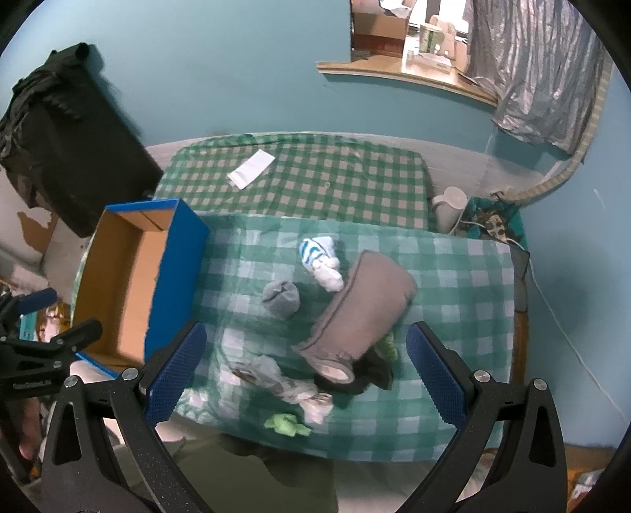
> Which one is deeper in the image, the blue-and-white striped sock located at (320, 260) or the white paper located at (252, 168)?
white paper
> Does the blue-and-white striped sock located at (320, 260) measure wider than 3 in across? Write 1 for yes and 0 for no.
0
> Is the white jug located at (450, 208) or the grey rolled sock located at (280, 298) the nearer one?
grey rolled sock
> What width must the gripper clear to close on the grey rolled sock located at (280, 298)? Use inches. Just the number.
2.3
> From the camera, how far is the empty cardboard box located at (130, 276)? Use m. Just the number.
0.430
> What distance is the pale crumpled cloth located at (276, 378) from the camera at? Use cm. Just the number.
29.1
